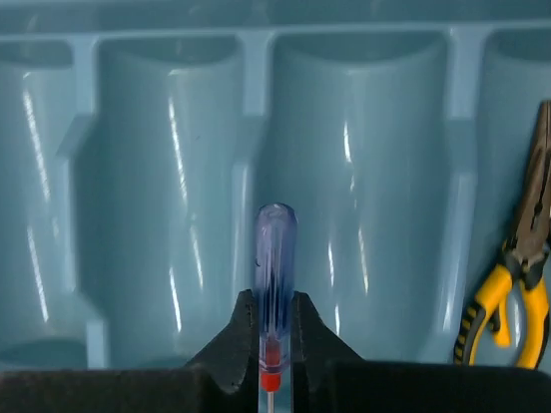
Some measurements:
Operator: If the arm drove the camera straight at either of the matching screwdriver @ column 273, row 291 or the yellow-handled pliers @ column 541, row 219 at the same speed, which would leave more time to stop before impact?
Options: the matching screwdriver | the yellow-handled pliers
Robot: the yellow-handled pliers
Operator: To switch this shot from landscape to portrait, suppose you rotate it a quarter turn to the right, clockwise. Would the matching screwdriver @ column 273, row 291 then sit below or above the yellow-handled pliers @ column 541, row 219?
Options: above | below
Robot: above
Operator: If you nudge a selection box from the matching screwdriver @ column 273, row 291 to the yellow-handled pliers @ column 541, row 219 on this image using arrow keys, do you press right or left?
Options: left | right
Robot: right
Operator: Looking from the bottom of the picture upward, is the matching screwdriver @ column 273, row 291 seen earlier than the yellow-handled pliers @ column 541, row 219?
Options: yes | no
Robot: yes
Operator: In a depth map from this camera where larger values mean farther, would the matching screwdriver @ column 273, row 291 have a smaller value than the yellow-handled pliers @ column 541, row 219?
Options: yes | no
Robot: yes
